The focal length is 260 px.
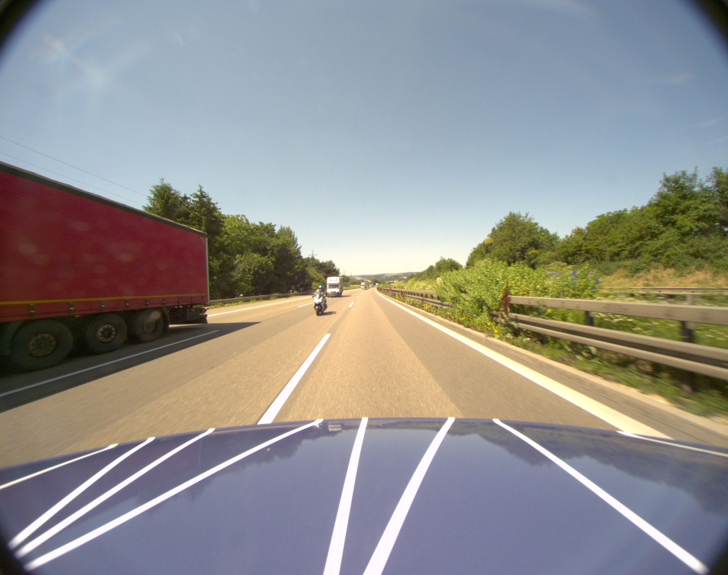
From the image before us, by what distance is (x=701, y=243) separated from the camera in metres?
22.0

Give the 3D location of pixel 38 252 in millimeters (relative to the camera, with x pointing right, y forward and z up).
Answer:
(-6628, 5176, 761)

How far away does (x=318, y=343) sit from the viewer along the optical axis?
25.2 feet

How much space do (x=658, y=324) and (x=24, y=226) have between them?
10.7 meters

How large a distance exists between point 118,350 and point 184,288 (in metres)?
3.06

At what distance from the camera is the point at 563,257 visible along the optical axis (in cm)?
4186

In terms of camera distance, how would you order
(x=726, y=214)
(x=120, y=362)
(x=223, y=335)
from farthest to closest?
(x=726, y=214)
(x=223, y=335)
(x=120, y=362)

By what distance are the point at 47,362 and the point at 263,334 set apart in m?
5.02

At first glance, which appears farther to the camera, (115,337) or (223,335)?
(223,335)

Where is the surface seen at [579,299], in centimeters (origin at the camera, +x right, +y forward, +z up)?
(582, 695, -24)

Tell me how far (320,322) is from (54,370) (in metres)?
8.13

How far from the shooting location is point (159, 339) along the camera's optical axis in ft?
26.9

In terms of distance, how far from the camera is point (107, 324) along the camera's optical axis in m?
6.61

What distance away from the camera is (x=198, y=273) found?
1024 centimetres

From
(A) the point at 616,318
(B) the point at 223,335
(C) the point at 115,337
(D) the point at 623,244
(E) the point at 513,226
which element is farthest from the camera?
(E) the point at 513,226

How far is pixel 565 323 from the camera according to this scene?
240 inches

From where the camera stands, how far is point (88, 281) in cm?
613

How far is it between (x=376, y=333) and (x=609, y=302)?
20.8 feet

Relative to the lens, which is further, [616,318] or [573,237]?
[573,237]

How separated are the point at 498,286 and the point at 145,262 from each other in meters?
10.4

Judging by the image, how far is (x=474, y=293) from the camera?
24.6 feet

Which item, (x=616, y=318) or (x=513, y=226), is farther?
(x=513, y=226)

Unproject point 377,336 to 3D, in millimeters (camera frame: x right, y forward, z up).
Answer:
(405, 8515, -1525)
